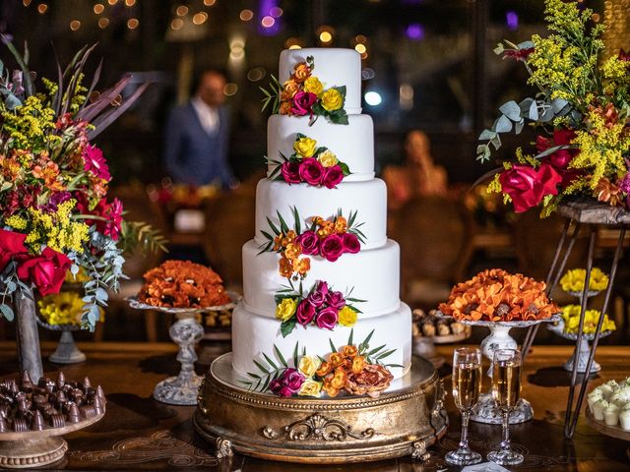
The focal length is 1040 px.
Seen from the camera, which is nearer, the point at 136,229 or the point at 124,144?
the point at 136,229

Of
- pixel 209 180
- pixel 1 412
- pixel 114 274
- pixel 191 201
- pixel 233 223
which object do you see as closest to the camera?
pixel 1 412

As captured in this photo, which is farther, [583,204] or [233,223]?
[233,223]

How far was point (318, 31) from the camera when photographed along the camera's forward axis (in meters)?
9.20

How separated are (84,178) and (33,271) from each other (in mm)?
388

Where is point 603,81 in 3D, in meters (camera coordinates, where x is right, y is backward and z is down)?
(0.87, -3.13, -0.46)

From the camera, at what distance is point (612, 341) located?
477cm

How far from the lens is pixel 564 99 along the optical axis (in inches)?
122

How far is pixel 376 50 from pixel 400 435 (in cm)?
711

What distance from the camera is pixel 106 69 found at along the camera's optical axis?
9789 mm

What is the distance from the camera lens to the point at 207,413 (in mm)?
3139

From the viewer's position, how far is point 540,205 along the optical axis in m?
5.60

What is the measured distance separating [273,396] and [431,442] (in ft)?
1.58

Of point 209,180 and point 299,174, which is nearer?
point 299,174

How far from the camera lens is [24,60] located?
3.37 metres

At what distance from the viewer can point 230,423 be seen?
305cm

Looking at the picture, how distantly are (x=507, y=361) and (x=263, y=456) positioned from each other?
2.42ft

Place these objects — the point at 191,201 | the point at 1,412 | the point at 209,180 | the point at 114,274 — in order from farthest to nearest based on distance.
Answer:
the point at 209,180 > the point at 191,201 > the point at 114,274 > the point at 1,412

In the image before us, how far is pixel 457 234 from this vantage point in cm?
600

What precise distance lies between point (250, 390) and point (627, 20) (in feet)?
5.43

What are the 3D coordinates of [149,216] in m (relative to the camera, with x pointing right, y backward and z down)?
(-1.00, -6.29, -0.12)

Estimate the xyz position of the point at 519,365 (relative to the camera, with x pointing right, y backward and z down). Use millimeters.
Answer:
(556, -2846, 353)

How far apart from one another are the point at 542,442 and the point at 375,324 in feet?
1.99
